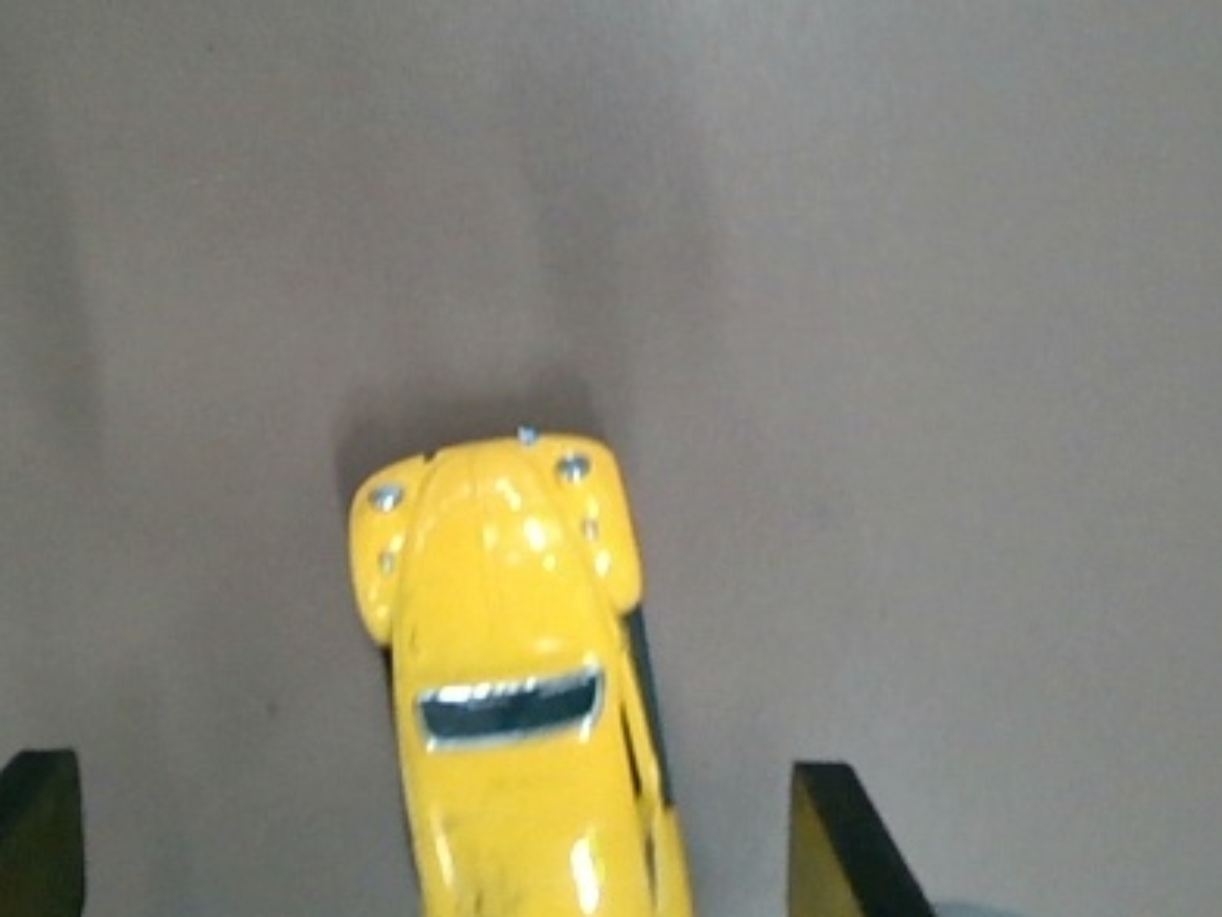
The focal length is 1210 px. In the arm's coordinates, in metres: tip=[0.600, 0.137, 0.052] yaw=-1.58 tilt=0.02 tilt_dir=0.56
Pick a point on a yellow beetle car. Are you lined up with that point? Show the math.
Yellow beetle car: pixel (494, 550)
Going straight down, the gripper lands at: (453, 727)
Offset right in the image ≈ 0.007 m
Offset up in the image ≈ 0.025 m
Image right, in the arm's axes = (cos(yaw), sin(yaw)) = (cos(-1.58), sin(-1.58)) = (-0.009, -1.000)
Image up, in the arm's axes = (-sin(yaw), cos(yaw)) = (1.000, -0.009)
Move = offset right × image right + offset up × image up = 0.007 × (-0.009, -1.000) + 0.025 × (1.000, -0.009) = (0.025, -0.007) m
Target = tip + move = (0.600, 0.137) + (0.025, -0.007) = (0.625, 0.130) m
Distance to move = √(0.025² + (-0.007)²) = 0.026 m
Lined up (within 0.02 m)? 0.026 ≥ 0.02, so no
